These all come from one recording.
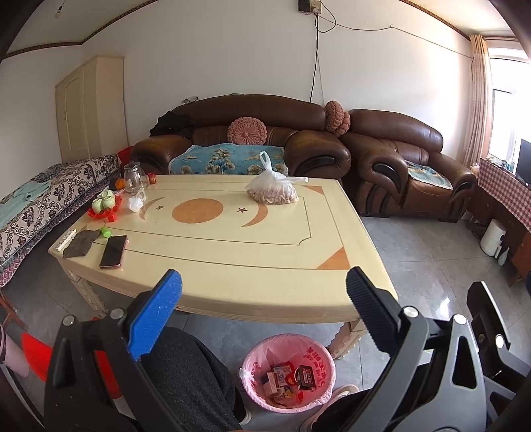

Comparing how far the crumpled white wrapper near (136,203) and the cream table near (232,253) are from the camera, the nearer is the cream table.
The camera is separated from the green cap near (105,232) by 59.6 centimetres.
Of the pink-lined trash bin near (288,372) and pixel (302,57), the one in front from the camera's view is the pink-lined trash bin near (288,372).
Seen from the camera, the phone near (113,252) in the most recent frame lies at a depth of 51.3 centimetres.
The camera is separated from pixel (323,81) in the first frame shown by 181.7 centimetres.
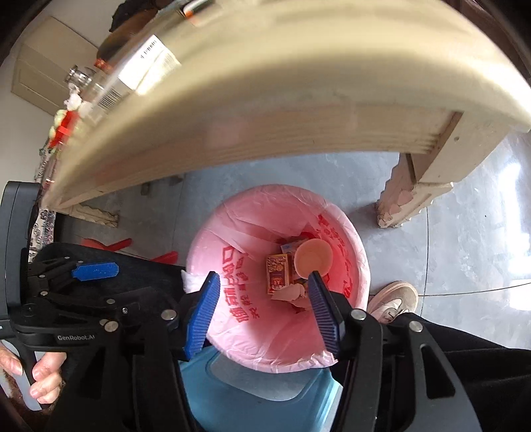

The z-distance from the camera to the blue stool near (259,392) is 29.9 centimetres.
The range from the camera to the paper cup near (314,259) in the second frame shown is 35.8 centimetres.
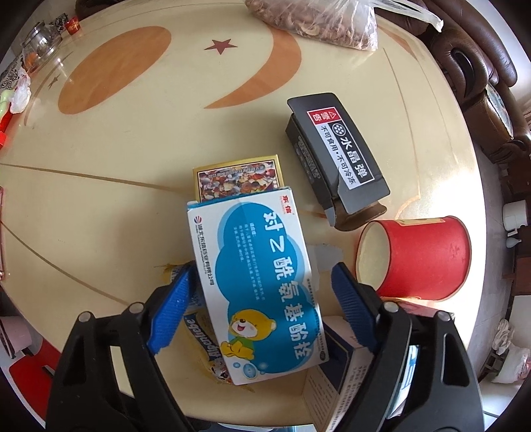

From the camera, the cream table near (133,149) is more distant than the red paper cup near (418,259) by 4.9 centimetres.
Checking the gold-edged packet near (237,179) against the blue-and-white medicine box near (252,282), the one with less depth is the blue-and-white medicine box.
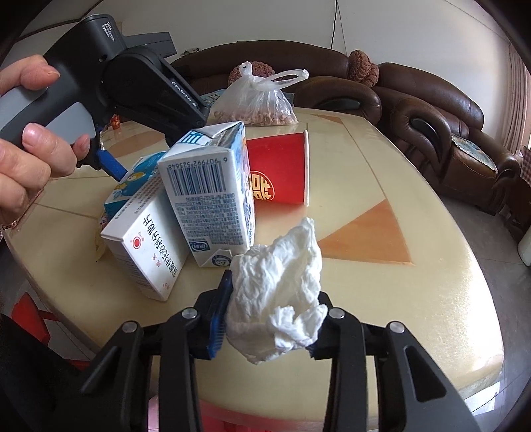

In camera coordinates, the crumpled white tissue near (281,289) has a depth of 8.0 centimetres.
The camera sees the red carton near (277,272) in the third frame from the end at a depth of 43.4 centimetres.
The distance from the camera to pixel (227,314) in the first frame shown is 45.6 centimetres.
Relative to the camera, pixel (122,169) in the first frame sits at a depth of 189.7 centimetres.
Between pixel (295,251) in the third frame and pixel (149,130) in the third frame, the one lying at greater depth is pixel (149,130) in the third frame.
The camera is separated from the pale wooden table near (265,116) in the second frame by 10.8 centimetres.
